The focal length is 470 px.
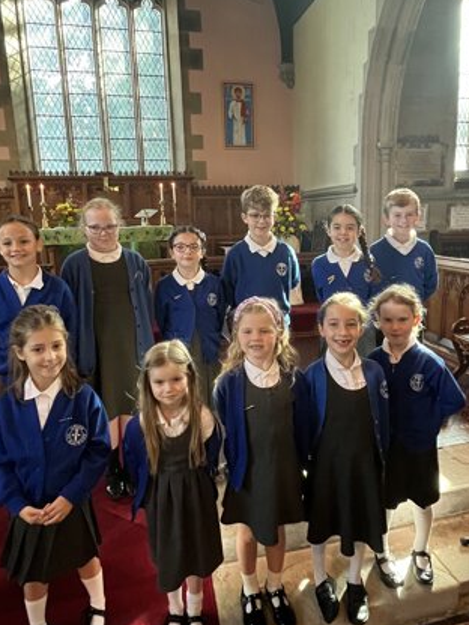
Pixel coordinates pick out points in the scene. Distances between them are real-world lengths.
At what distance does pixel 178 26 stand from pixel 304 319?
5696 millimetres

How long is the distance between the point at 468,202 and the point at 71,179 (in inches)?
235

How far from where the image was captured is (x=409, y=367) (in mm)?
1928

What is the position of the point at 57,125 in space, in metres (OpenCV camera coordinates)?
(-3.01, -3.21, 8.12)

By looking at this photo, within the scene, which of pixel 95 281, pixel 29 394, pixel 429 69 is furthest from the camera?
pixel 429 69

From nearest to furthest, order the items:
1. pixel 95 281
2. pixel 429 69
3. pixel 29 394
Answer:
1. pixel 29 394
2. pixel 95 281
3. pixel 429 69

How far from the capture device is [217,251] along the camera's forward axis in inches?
326

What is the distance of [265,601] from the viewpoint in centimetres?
202

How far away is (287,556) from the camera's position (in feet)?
7.62

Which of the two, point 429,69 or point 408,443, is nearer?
point 408,443

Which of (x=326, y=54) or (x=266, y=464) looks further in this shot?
(x=326, y=54)

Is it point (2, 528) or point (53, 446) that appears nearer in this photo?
point (53, 446)

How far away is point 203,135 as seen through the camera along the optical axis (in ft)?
27.0

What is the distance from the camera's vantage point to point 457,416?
3484mm

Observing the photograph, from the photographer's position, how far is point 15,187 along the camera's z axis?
6.76 meters

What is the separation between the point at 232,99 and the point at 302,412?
7.64 m

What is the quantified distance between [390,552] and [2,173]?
7.71m

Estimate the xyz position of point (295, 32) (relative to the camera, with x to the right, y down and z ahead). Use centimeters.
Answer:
(105, -479, 782)

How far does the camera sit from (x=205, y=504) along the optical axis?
5.75ft

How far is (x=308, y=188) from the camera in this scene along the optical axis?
25.6 feet

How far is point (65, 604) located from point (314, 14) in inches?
306

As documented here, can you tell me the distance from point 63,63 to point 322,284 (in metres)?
7.38

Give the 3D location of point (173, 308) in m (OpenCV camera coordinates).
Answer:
(-0.34, -0.02, 2.65)
